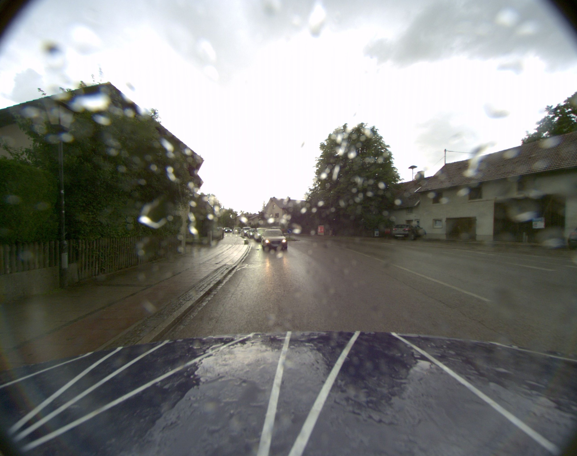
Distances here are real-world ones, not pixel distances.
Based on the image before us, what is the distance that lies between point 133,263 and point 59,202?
2.77m

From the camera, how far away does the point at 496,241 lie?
17.2m

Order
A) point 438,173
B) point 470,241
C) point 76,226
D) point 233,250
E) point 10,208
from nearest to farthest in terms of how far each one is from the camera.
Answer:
point 10,208 → point 76,226 → point 233,250 → point 470,241 → point 438,173

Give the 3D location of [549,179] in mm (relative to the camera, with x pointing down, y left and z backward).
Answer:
(-3670, -18842, -14704)

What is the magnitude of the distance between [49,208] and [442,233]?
88.1 ft

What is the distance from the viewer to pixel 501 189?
16953 mm

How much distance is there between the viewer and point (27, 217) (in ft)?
12.9

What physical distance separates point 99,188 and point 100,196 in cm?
22

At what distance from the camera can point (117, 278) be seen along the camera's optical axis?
6119mm

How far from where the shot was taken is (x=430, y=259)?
30.6ft

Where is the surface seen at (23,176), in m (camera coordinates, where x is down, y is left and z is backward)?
(-1.04, 5.18, -3.94)

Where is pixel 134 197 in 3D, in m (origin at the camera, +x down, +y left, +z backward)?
(-1.11, 5.26, -6.86)

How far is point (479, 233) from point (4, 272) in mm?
26710

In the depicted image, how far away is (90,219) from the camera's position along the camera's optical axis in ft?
17.7

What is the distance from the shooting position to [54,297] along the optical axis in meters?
4.41

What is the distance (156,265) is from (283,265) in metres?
5.19

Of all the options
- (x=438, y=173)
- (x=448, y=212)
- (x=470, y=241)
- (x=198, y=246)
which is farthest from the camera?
(x=438, y=173)

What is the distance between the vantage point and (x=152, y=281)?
5862 mm

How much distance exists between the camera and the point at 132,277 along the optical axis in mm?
6261

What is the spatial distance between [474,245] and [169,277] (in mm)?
19438

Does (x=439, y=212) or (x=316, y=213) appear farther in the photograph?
(x=316, y=213)

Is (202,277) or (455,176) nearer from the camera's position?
(202,277)

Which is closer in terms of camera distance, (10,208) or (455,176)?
(10,208)
